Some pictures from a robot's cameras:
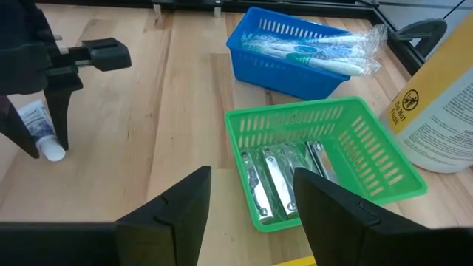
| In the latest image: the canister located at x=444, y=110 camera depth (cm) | 22.6 |
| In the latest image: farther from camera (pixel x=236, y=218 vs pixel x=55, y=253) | pixel x=236, y=218 |
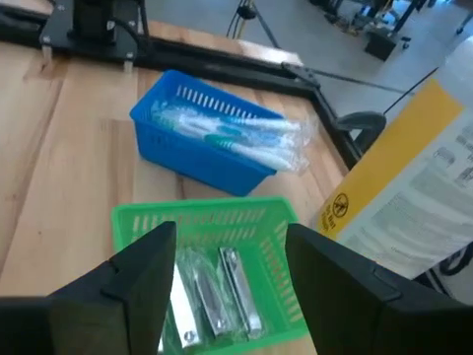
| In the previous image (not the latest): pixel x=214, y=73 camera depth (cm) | 34.3 |
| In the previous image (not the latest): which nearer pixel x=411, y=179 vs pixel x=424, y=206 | pixel x=411, y=179 |
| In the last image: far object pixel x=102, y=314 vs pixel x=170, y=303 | pixel x=170, y=303 |
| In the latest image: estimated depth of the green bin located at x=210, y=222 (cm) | 26.7 |
